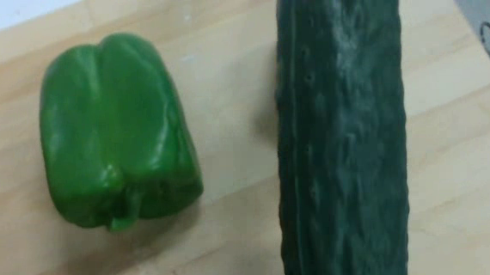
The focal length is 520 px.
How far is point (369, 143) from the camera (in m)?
0.124
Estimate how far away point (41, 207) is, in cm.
27.3
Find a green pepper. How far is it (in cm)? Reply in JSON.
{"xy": [116, 142], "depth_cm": 22.1}
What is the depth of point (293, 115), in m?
0.130
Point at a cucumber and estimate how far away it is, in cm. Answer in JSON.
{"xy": [341, 171], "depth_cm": 12.3}
